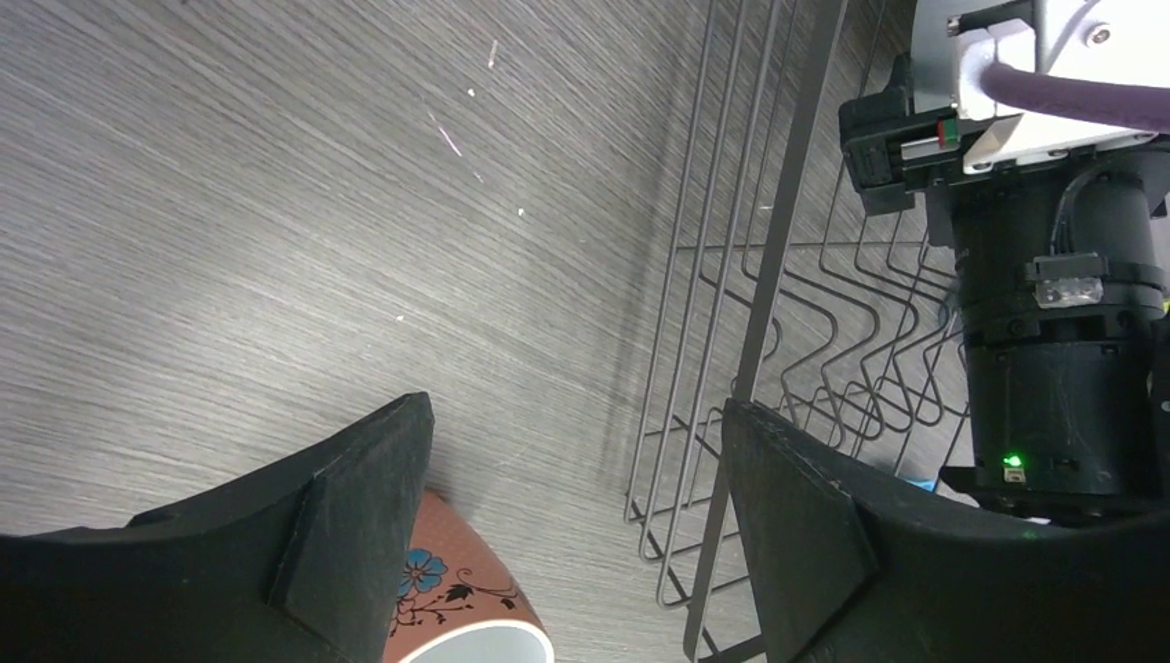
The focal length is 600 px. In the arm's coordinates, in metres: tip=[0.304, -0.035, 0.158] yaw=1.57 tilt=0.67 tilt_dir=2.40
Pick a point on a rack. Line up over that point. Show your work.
Rack: at (806, 328)
Going straight down, the gripper lands at: (424, 265)
Offset right in the picture ≈ 0.251 m
Offset up in the picture ≈ -0.077 m
Picture right, in the arm's axes = (cos(yaw), sin(yaw)) = (cos(1.57), sin(1.57)) = (0.001, 1.000)
Picture up, in the arm's axes = (-sin(yaw), cos(yaw)) = (-1.000, 0.001)
Move = offset right * picture right + offset up * picture up = 0.251 * (0.001, 1.000) + (-0.077) * (-1.000, 0.001) = (0.077, 0.251) m
New position = tip + move = (0.304, -0.035) + (0.077, 0.251) = (0.381, 0.216) m
Length of the move = sqrt(0.077^2 + 0.251^2) = 0.263 m
Lined up before moving (within 0.02 m)? 0.263 >= 0.02, so no
